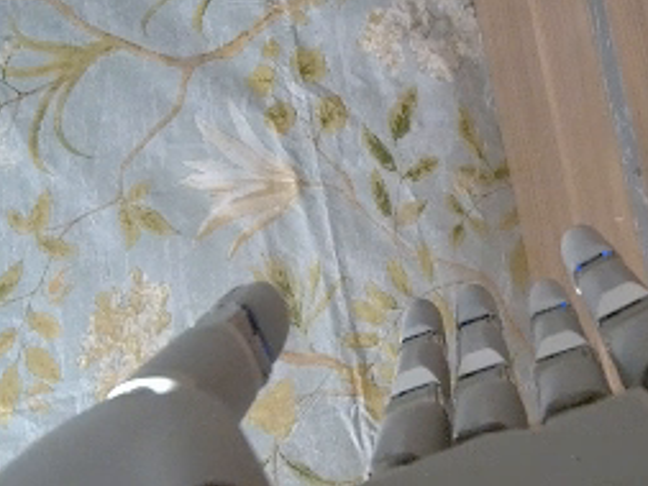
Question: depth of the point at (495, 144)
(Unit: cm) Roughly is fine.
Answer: 51 cm

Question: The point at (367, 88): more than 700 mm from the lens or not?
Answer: no

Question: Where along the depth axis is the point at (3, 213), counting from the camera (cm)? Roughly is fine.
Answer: 53 cm

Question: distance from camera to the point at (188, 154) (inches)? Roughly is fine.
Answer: 20 in

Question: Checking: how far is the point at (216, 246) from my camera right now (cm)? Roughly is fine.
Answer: 49 cm

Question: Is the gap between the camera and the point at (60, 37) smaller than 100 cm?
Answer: yes

